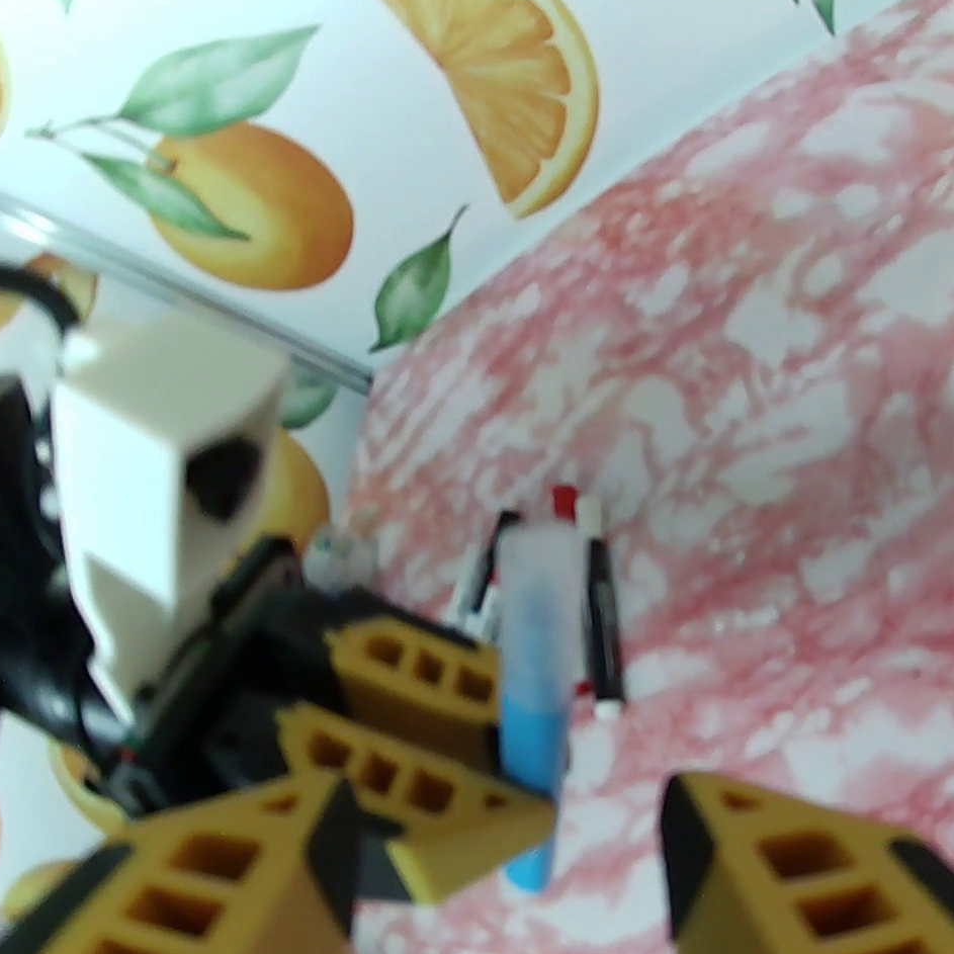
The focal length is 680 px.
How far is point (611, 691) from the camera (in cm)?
35.5
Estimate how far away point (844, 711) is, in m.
0.253
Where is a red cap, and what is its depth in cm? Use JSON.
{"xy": [566, 494], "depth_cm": 44.8}
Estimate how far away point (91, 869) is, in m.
0.053
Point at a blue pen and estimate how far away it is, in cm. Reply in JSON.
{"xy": [538, 558], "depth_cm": 11.3}
